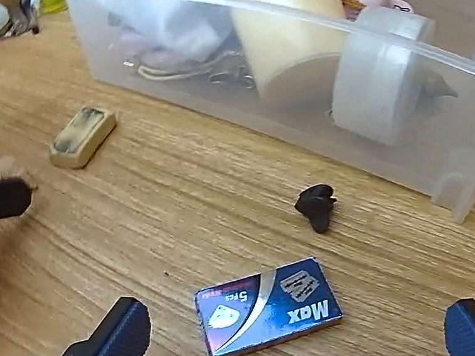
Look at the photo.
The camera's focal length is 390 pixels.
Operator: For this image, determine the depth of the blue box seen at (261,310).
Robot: 132 mm.
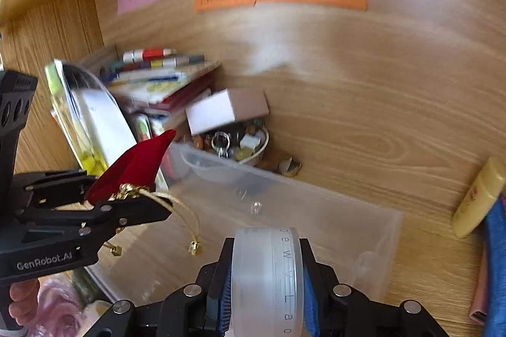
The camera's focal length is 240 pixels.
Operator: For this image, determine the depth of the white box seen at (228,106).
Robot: 227 mm.
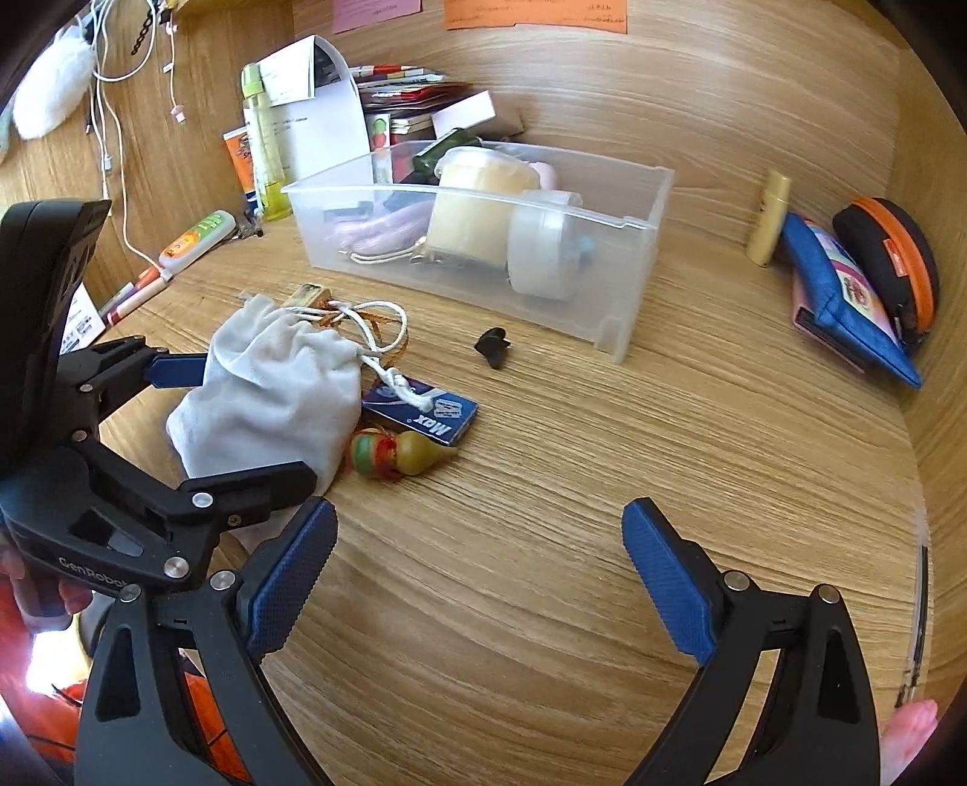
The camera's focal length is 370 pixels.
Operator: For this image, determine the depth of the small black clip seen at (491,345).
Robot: 183 mm.
